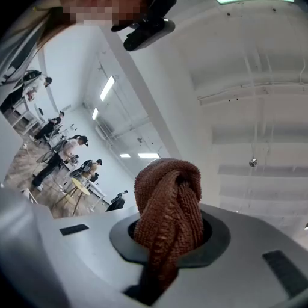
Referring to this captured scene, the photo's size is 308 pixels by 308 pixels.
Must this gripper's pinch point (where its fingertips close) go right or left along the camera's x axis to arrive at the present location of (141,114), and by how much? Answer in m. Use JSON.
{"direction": "left", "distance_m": 0.505}

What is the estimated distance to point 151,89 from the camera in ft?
3.20

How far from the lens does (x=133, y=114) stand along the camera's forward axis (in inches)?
141.46

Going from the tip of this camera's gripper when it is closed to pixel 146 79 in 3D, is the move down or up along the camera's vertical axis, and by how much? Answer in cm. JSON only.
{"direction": "up", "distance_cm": 93.9}

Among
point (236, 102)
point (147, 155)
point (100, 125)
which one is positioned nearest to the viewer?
point (236, 102)

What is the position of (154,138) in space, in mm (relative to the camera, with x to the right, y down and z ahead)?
(5, -684, 3896)

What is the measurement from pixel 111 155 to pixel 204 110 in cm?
639.3

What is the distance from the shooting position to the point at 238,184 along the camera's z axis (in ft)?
8.55

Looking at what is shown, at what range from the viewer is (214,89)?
1.42 meters

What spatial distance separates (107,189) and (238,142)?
770.2 cm

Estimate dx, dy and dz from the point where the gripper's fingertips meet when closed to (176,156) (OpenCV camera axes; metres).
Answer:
(0.368, -0.009, 1.361)

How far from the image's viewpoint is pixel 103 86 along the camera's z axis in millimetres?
3263

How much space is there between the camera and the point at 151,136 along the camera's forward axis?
3929mm

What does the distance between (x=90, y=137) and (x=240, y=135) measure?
7.55 meters

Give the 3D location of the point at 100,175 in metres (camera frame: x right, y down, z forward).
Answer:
(-3.740, 1.434, 5.943)

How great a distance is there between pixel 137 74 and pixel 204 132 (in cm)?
191.2

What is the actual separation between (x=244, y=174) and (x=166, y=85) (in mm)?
3660

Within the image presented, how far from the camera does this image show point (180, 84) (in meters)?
1.33

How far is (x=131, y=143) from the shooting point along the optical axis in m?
5.54

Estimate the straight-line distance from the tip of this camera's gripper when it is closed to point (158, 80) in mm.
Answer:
1400

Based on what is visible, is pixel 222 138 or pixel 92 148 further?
pixel 92 148

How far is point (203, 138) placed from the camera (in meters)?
1.99

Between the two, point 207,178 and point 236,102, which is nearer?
point 236,102

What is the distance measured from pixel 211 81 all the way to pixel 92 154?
6965mm

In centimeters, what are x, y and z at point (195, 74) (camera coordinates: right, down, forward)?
(81.7, -171.9, 145.3)

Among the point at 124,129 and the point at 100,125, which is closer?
the point at 124,129

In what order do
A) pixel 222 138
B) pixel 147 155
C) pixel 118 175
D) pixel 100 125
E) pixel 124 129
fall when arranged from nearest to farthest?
1. pixel 222 138
2. pixel 147 155
3. pixel 124 129
4. pixel 100 125
5. pixel 118 175
